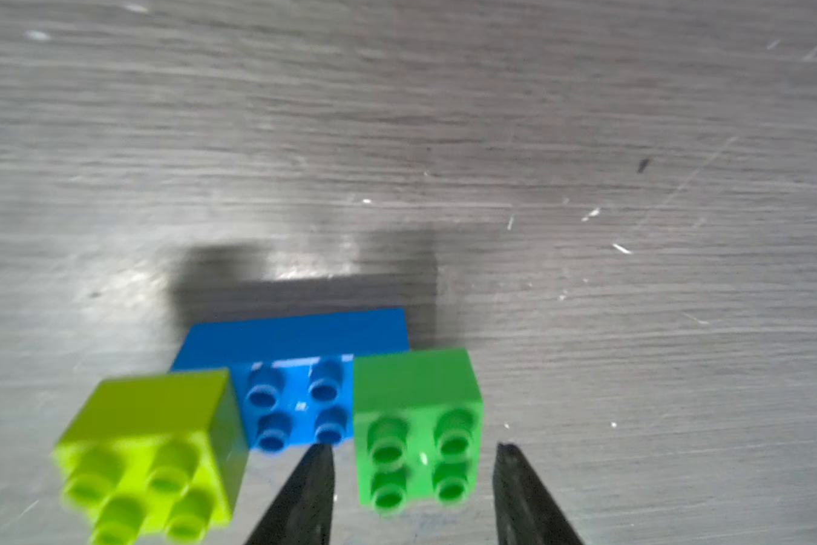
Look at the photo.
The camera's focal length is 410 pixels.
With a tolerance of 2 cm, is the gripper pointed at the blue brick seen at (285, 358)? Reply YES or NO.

NO

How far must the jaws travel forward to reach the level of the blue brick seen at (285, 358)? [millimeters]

approx. 21 mm

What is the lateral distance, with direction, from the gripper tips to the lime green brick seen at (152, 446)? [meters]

left: 0.061 m

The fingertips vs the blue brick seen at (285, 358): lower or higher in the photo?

lower

